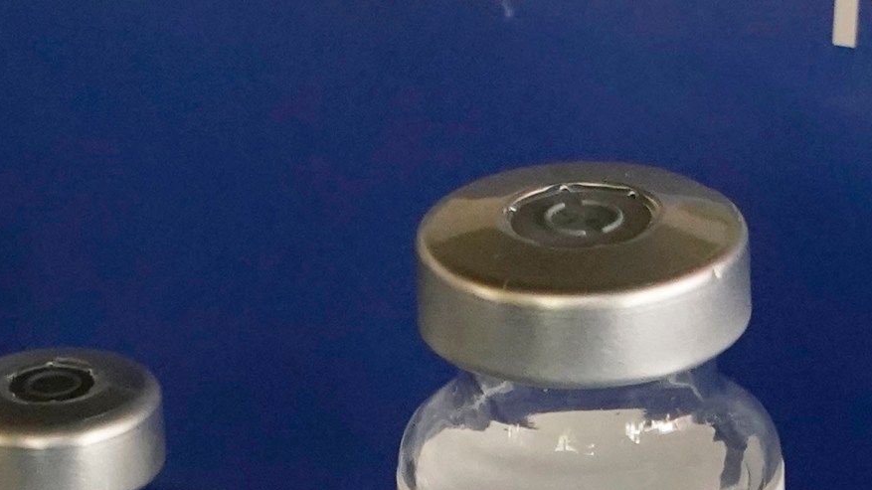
the silver vial cap at (583,273) major axis length:
19 millimetres
sensor-to-silver vial cap at (583,273) distance:
266 millimetres
